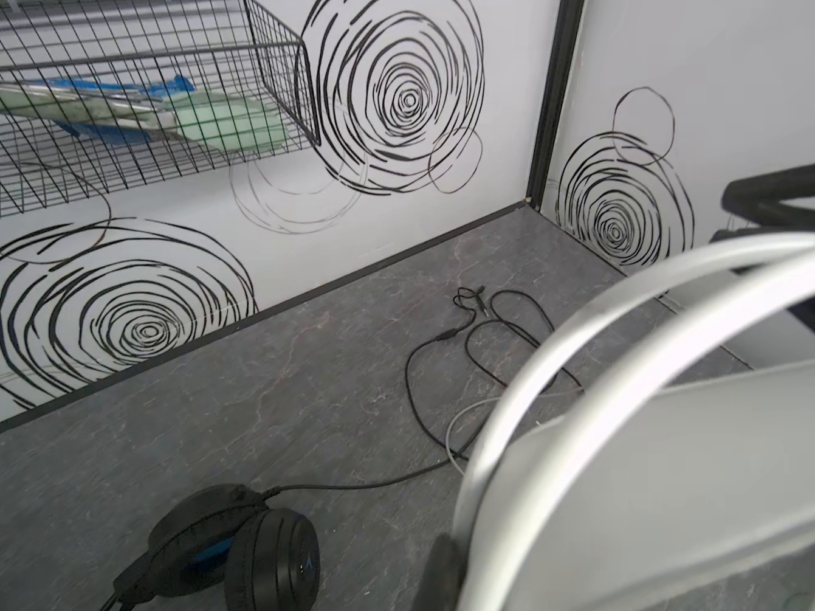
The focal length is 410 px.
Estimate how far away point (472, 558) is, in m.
0.078
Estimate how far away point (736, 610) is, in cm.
42.7
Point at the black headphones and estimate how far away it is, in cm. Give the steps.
Pixel: (247, 545)
Edges: (114, 580), (319, 580)
Apparent size = 319 - 114 = 205 px
Real size ≈ 18.1 cm
Distance = focal length × real size / apparent size = 410 × 18.1 / 205 = 36.2 cm
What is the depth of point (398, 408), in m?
0.558
